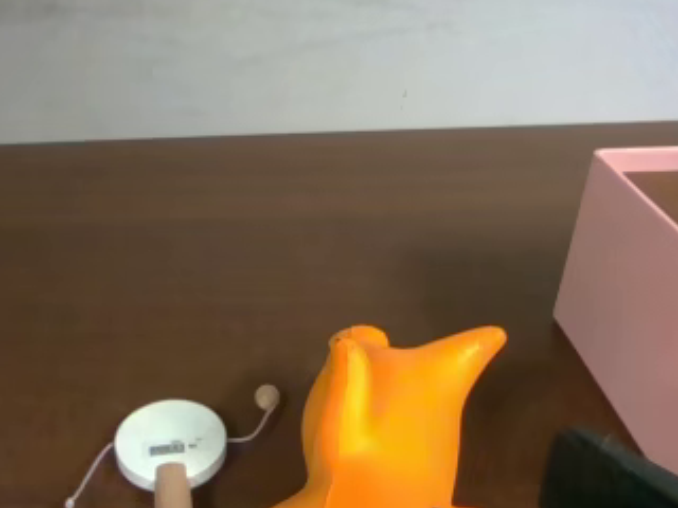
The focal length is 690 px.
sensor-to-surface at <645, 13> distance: 24 in
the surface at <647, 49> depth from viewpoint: 25 in
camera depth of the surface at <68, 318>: 15 in
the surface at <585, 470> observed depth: 4 in
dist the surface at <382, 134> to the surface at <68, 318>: 13 in
